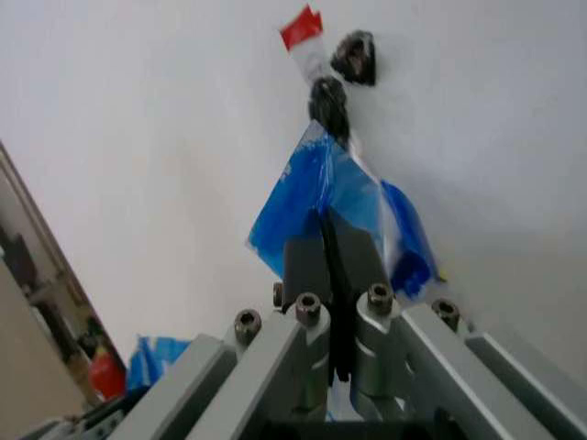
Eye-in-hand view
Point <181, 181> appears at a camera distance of 0.573 m.
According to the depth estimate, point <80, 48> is 0.578 m from the camera.
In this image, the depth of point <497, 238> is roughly 0.401 m.
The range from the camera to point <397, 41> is 0.379 m.
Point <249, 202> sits 0.528 m from the camera.
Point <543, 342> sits 0.416 m from the camera.
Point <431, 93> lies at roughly 0.382 m from the camera.
